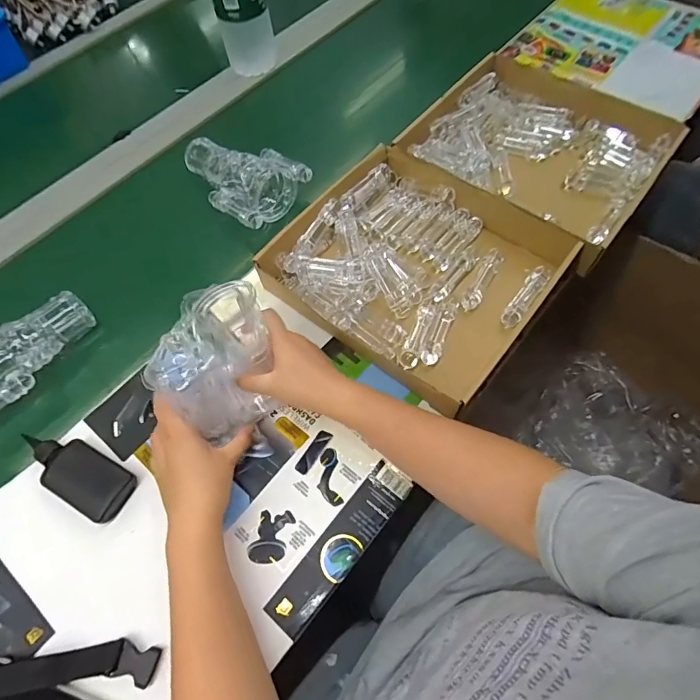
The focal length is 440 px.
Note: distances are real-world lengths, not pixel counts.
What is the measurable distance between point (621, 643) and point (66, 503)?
49.3 centimetres

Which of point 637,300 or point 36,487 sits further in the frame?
point 637,300

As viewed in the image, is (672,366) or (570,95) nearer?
(570,95)

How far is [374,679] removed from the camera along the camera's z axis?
450mm

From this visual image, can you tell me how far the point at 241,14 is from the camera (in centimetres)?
72.9

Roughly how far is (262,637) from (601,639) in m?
0.285

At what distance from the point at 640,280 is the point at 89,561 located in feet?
3.079

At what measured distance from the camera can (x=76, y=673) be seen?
1.279 ft

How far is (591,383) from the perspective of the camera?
0.946 meters

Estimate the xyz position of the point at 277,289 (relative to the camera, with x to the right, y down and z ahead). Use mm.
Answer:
(-90, -75, 547)

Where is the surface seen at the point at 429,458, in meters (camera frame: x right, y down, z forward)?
(0.073, 0.100, 0.406)

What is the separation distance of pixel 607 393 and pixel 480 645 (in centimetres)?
78.6

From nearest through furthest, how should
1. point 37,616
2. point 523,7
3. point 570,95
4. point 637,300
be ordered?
point 37,616, point 570,95, point 637,300, point 523,7

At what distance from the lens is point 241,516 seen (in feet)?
1.493

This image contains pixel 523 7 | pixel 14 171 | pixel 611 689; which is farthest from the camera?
pixel 14 171

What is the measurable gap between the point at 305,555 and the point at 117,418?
10.70 inches

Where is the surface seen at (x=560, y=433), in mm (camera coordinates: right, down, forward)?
(465, 185, 976)

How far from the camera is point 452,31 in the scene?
3.542 feet

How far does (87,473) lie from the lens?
466 millimetres

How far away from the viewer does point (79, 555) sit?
0.444 m

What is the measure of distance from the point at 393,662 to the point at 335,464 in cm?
20.8

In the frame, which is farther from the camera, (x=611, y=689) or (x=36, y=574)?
(x=36, y=574)

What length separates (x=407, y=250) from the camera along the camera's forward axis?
0.604 meters
